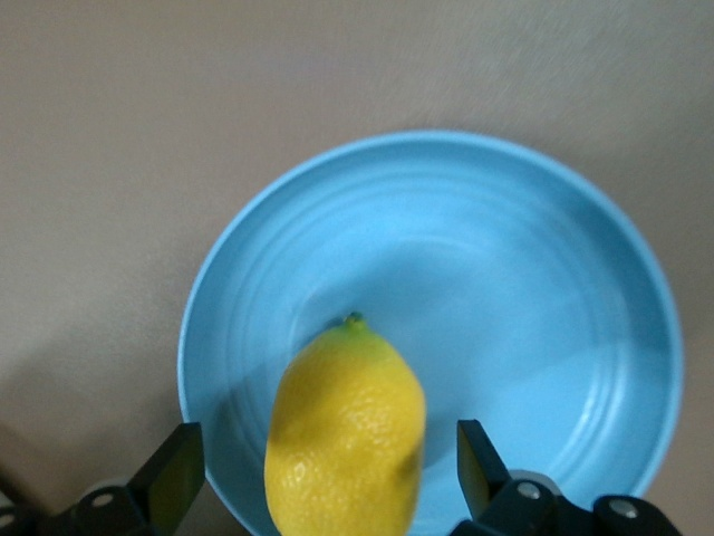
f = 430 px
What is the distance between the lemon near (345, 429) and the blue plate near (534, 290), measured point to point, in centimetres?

about 9.6 centimetres

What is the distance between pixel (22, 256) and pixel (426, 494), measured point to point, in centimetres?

about 22.3 centimetres

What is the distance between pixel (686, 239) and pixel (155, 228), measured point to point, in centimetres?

about 23.2 centimetres

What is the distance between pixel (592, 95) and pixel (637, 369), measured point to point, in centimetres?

about 11.3 centimetres

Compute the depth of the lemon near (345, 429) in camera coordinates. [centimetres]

about 14.6 centimetres

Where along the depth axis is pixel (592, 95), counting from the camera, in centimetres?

about 17.3 centimetres

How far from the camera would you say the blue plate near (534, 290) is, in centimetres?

about 18.0 centimetres

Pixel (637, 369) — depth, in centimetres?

about 17.5 centimetres

